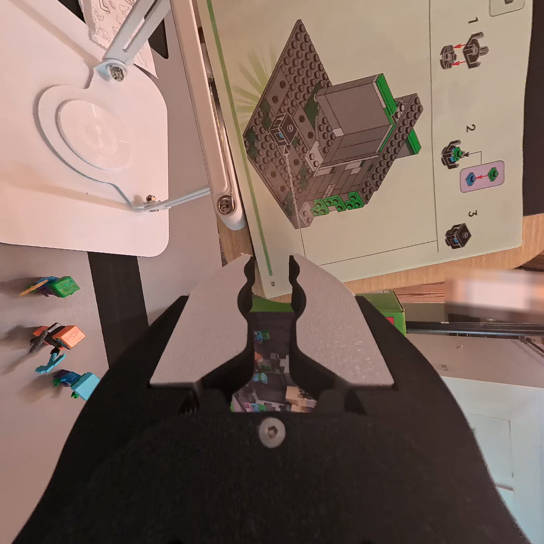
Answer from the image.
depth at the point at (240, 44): 5 inches.
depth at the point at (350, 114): 5 inches.
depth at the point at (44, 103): 8 inches.
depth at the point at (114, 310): 9 inches.
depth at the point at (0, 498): 6 inches.
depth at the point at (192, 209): 14 inches.
